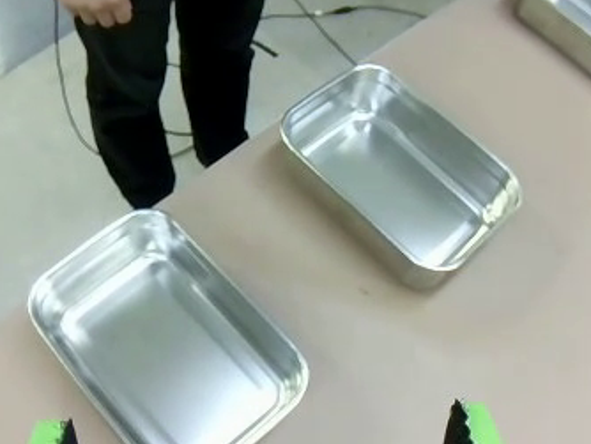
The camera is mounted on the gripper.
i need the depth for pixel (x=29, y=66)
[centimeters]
Roughly 174.2 cm.
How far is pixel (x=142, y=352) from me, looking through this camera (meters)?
It's roughly 0.464 m from the lens.
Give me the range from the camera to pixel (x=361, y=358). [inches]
Pixel (x=361, y=358) sits about 18.9 in away.
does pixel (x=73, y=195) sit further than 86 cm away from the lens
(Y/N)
Y
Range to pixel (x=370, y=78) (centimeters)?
I'd say 55.7 cm.
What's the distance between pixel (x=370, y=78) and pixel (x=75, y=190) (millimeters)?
Best guess: 1173 mm.
